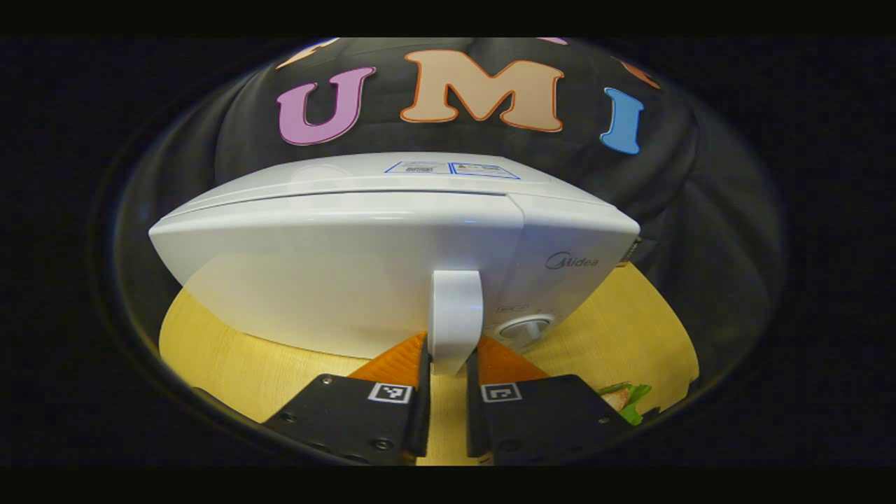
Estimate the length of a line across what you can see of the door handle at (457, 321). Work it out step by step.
True span ≈ 2.6 cm
Opposite edges: (428, 320), (482, 323)
Span in the image = √((482 − 428)² + (323 − 320)²) = 54 px
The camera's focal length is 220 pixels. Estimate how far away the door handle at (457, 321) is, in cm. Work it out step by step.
Depth = focal length × true span ÷ span in the image = 220 × 2.6 ÷ 54 = 10.6 cm
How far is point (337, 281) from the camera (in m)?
0.120
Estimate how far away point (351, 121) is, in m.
0.405
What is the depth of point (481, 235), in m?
0.100
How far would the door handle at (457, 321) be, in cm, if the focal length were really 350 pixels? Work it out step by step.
Depth = focal length × true span ÷ span in the image = 350 × 2.6 ÷ 54 = 16.9 cm
